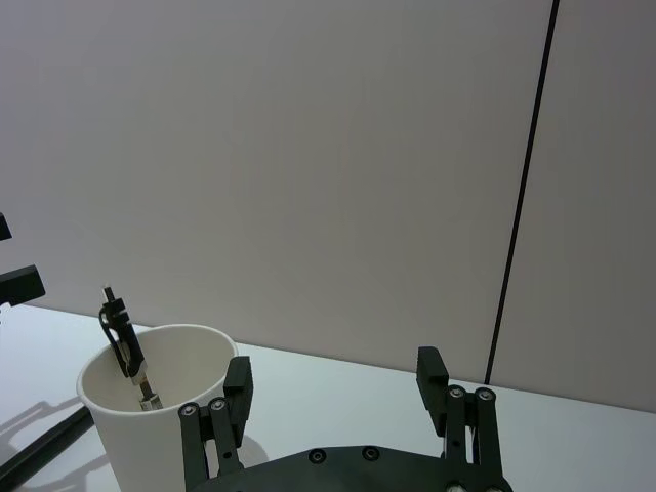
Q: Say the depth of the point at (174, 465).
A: The point at (174, 465) sits about 21.9 centimeters away.
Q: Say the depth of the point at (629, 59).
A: The point at (629, 59) sits about 28.3 centimeters away.
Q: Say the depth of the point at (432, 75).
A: The point at (432, 75) sits about 32.0 centimeters away.
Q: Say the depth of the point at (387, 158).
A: The point at (387, 158) sits about 35.0 centimeters away.
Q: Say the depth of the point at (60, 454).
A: The point at (60, 454) sits about 31.7 centimeters away.
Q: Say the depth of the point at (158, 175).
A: The point at (158, 175) sits about 41.6 centimeters away.
